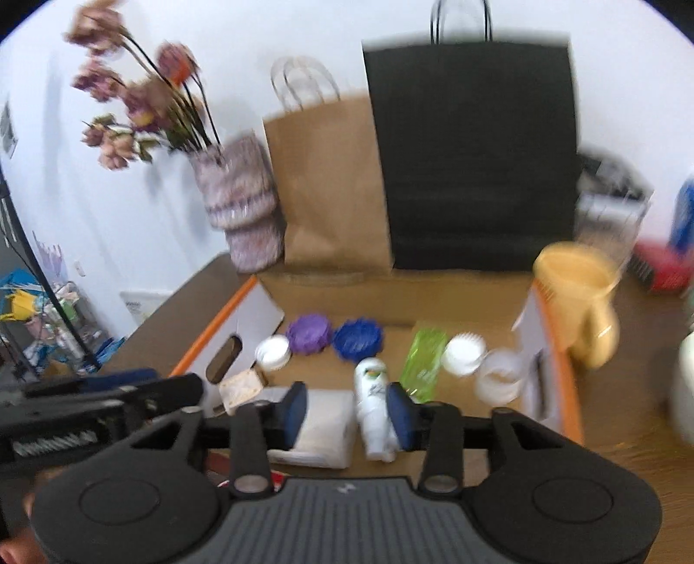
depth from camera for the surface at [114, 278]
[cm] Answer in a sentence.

The surface at [114, 278] lies at roughly 107.3 cm from the camera.

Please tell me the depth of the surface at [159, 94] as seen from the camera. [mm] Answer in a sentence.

The estimated depth of the surface at [159, 94] from the camera is 323 mm.

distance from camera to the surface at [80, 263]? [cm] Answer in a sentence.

Relative to the camera, the surface at [80, 263] sits at a depth of 115.3 cm.

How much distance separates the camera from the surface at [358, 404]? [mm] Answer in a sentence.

The distance from the camera to the surface at [358, 404] is 268 mm.

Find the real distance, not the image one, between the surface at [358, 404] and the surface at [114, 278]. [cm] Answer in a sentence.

Between the surface at [358, 404] and the surface at [114, 278], the distance is 128.1 cm.

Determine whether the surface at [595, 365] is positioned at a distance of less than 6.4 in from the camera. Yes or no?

No.

